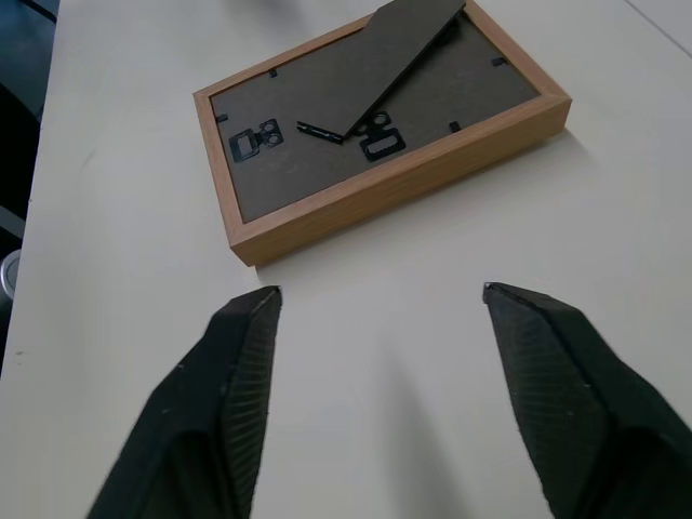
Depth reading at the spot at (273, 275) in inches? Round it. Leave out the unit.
8

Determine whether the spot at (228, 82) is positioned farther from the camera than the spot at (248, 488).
yep

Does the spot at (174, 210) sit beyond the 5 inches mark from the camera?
yep

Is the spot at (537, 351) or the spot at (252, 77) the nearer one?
spot at (537, 351)

